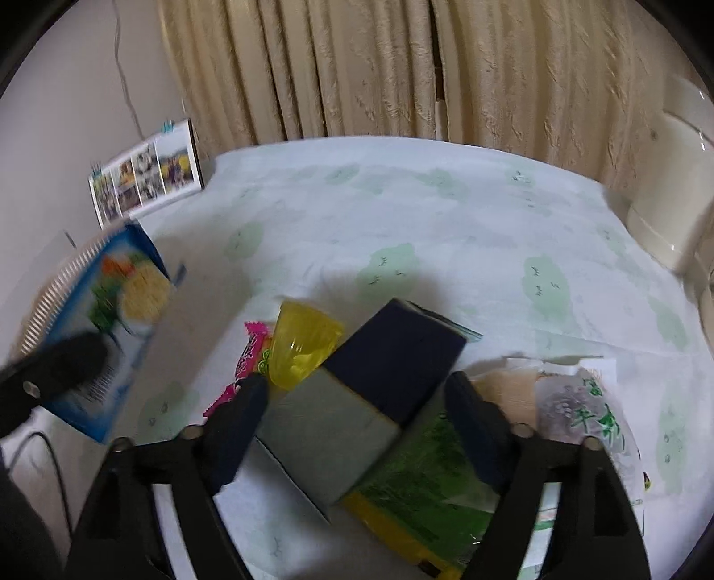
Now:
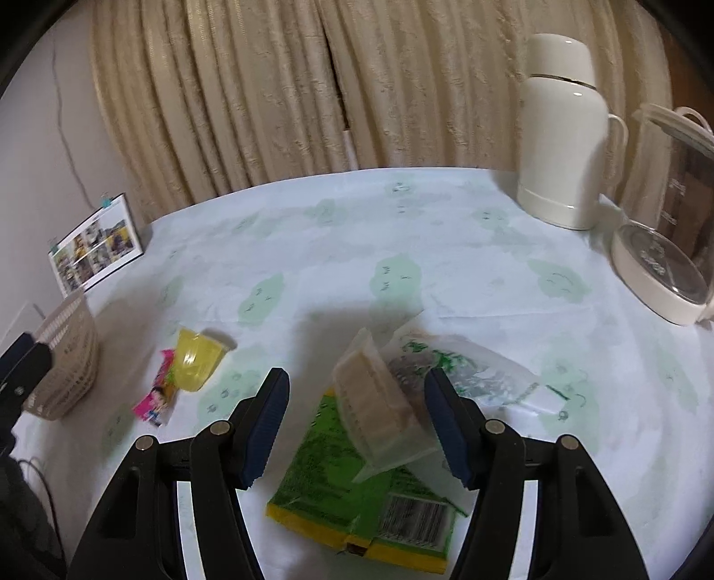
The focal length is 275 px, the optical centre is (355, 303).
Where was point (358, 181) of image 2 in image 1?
[472, 157]
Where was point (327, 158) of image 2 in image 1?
[413, 125]
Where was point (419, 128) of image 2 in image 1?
[513, 117]
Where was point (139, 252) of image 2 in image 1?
[198, 187]
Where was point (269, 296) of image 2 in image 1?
[399, 270]
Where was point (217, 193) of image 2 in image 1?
[287, 139]
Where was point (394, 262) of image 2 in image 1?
[540, 263]
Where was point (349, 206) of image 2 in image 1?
[470, 183]
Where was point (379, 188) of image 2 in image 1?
[498, 172]
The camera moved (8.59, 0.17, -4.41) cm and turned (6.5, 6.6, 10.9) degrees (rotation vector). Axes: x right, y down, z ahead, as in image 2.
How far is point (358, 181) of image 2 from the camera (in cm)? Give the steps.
In image 1: (472, 157)
Lens distortion: too large to triangulate
Estimated depth: about 39.4 cm
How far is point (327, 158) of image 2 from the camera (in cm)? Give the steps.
In image 1: (413, 125)
Lens distortion: too large to triangulate
Estimated depth: about 76.6 cm
